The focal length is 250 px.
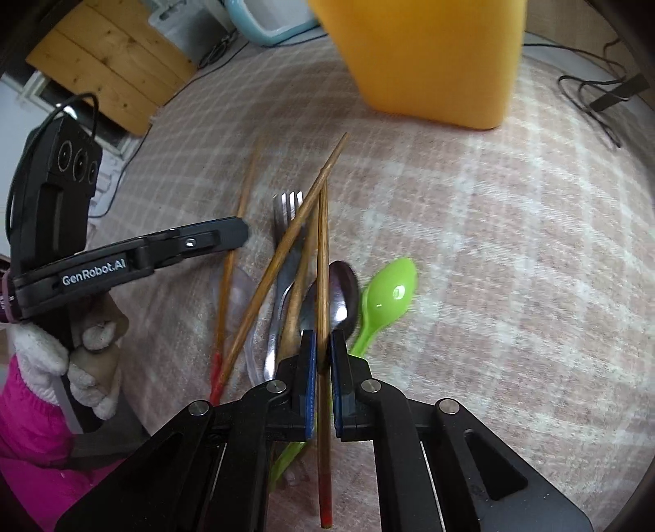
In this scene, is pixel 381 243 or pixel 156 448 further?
pixel 381 243

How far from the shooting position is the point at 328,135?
0.582 feet

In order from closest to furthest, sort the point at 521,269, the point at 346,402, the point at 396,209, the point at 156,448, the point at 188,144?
the point at 156,448
the point at 346,402
the point at 521,269
the point at 396,209
the point at 188,144

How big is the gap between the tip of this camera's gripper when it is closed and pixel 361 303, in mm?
28

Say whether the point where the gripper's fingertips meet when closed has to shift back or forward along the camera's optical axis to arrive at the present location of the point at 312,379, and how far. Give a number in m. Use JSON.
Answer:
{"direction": "back", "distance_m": 0.045}

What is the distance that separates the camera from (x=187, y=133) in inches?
11.23

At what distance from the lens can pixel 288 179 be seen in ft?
0.590

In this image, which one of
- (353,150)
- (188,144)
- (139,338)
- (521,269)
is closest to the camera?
(521,269)

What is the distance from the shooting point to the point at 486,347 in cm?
10.5

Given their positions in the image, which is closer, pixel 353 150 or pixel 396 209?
pixel 396 209

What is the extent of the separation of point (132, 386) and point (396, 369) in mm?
276

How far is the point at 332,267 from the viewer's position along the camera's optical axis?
0.134 metres

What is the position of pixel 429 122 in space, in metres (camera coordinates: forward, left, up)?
(0.148, -0.077, 0.109)

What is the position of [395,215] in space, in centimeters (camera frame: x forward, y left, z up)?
(14.1, -4.2, 3.3)

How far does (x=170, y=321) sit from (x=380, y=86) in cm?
25.2

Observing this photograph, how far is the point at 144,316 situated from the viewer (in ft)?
0.699

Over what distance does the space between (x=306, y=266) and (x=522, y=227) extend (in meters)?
0.132

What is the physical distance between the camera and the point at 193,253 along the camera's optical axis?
0.421 ft

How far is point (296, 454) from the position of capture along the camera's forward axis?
0.122 metres

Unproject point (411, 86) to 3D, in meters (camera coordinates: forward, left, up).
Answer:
(0.122, -0.056, 0.119)

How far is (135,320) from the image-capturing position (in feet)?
0.721

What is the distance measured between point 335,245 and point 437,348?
3.26 inches

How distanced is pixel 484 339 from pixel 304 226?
124 mm

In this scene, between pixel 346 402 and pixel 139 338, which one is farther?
pixel 139 338

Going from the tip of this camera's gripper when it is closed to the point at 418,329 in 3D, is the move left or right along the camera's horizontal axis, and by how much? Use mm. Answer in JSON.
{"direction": "right", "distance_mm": 48}

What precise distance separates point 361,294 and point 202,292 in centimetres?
12.8

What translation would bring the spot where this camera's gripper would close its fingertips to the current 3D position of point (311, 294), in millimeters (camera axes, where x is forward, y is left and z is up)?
(14, 8, 24)
